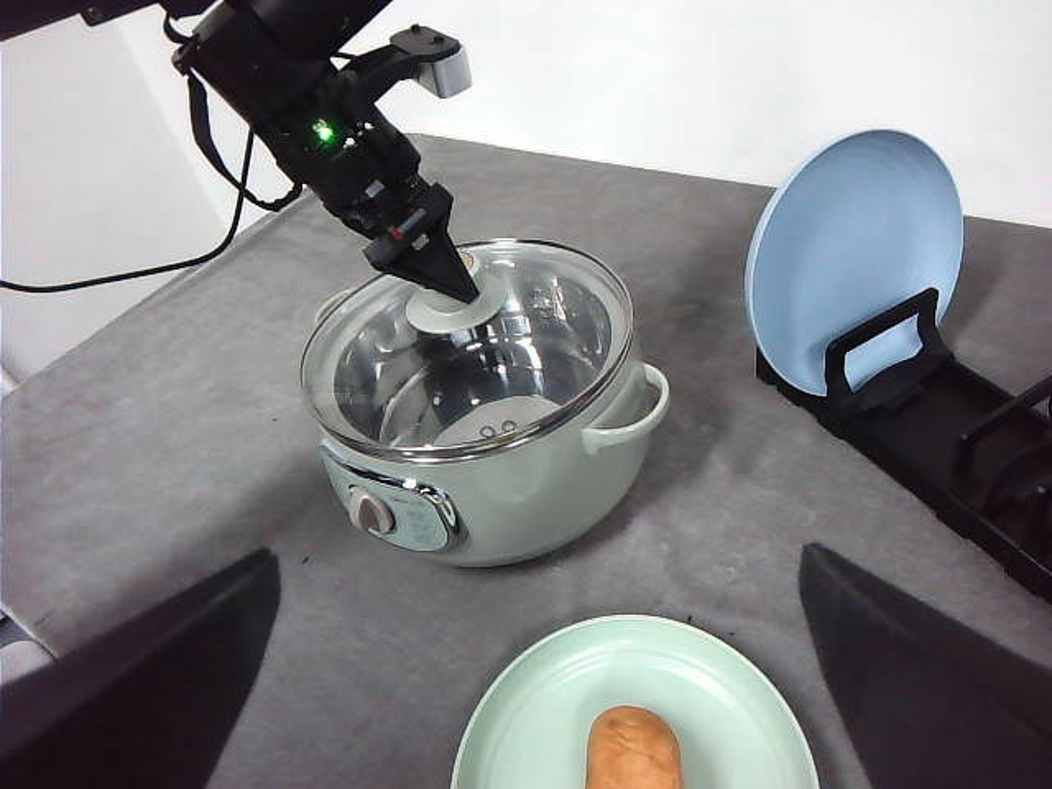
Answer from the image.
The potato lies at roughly 39 cm from the camera.
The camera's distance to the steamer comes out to 46 cm.
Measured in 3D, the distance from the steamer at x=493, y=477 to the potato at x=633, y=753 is 17 cm.
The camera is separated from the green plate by 46 cm.
